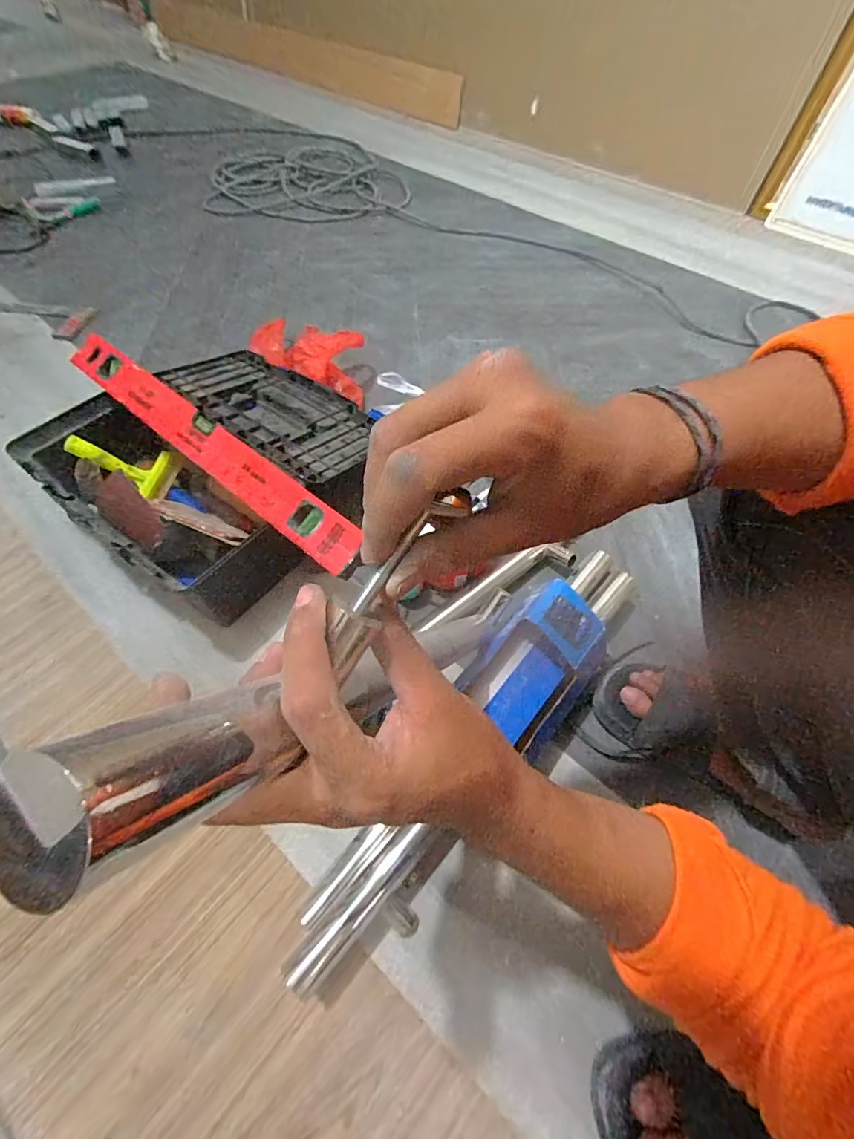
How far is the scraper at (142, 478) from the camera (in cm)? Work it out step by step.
Edge pixels: (68, 437), (167, 494)
Real size: about 17.4 cm
Size in pixels = sqrt((167 - 68)^2 + (494 - 437)^2) = 114 px
Focal length: about 470 px
Depth = focal length * real size / size in pixels = 470 * 17.4 / 114 = 71.7 cm
